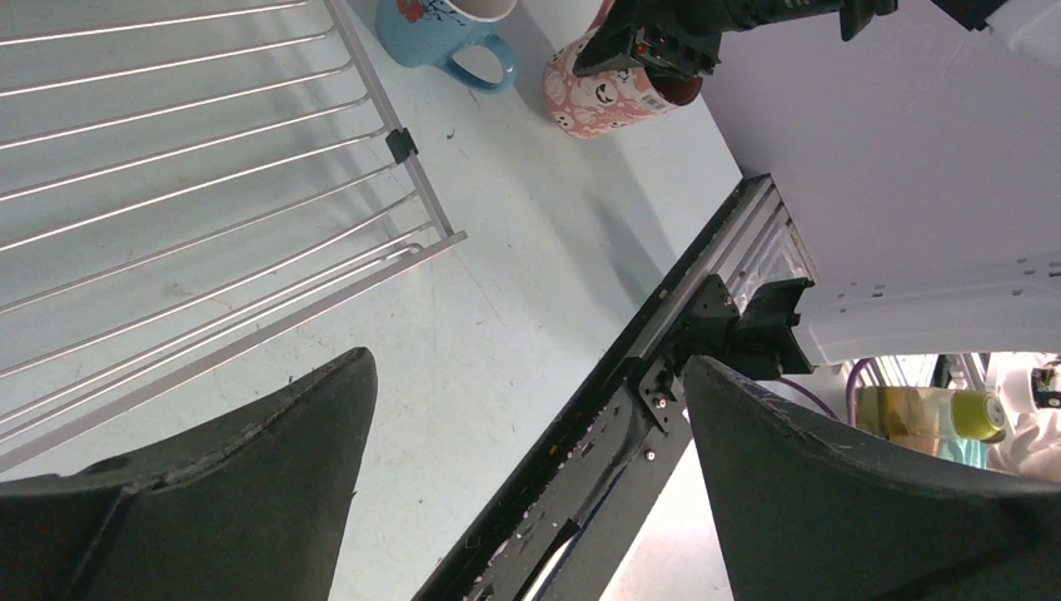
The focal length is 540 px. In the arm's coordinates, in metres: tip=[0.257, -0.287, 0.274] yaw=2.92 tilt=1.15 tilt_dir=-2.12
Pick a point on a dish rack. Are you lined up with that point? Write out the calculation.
Dish rack: at (219, 199)
Where the gripper would land if it went straight down: (298, 382)
Error right in the picture: about -0.057 m
Error up in the picture: about 0.117 m
Picture right, in the arm's axes = (cos(yaw), sin(yaw)) = (cos(2.92), sin(2.92)) = (-0.976, 0.220)
Picture up, in the arm's axes = (-sin(yaw), cos(yaw)) = (-0.220, -0.976)
Move = error right * picture right + error up * picture up = -0.057 * (-0.976, 0.220) + 0.117 * (-0.220, -0.976) = (0.030, -0.127) m
Goal = tip + move = (0.257, -0.287) + (0.030, -0.127) = (0.287, -0.414) m
Distance to move = sqrt(0.030^2 + (-0.127)^2) = 0.130 m
Lined up (within 0.02 m)? 0.130 >= 0.02, so no
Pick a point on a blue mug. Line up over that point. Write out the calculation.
Blue mug: at (426, 28)
Where the gripper would land if it went straight down: (298, 382)
Error right in the picture: about 0.052 m
Error up in the picture: about 0.244 m
Picture right, in the arm's axes = (cos(yaw), sin(yaw)) = (cos(2.92), sin(2.92)) = (-0.976, 0.220)
Picture up, in the arm's axes = (-sin(yaw), cos(yaw)) = (-0.220, -0.976)
Move = error right * picture right + error up * picture up = 0.052 * (-0.976, 0.220) + 0.244 * (-0.220, -0.976) = (-0.104, -0.227) m
Goal = tip + move = (0.257, -0.287) + (-0.104, -0.227) = (0.153, -0.514) m
Distance to move = sqrt((-0.104)^2 + (-0.227)^2) = 0.250 m
Lined up to begin with (within 0.02 m)? 0.250 >= 0.02, so no
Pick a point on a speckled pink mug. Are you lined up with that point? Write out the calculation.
Speckled pink mug: at (613, 99)
Where the gripper would land if it went straight down: (298, 382)
Error right in the picture: about 0.207 m
Error up in the picture: about 0.229 m
Picture right, in the arm's axes = (cos(yaw), sin(yaw)) = (cos(2.92), sin(2.92)) = (-0.976, 0.220)
Picture up, in the arm's axes = (-sin(yaw), cos(yaw)) = (-0.220, -0.976)
Move = error right * picture right + error up * picture up = 0.207 * (-0.976, 0.220) + 0.229 * (-0.220, -0.976) = (-0.252, -0.178) m
Goal = tip + move = (0.257, -0.287) + (-0.252, -0.178) = (0.005, -0.465) m
Distance to move = sqrt((-0.252)^2 + (-0.178)^2) = 0.309 m
Lined up (within 0.02 m)? 0.309 >= 0.02, so no
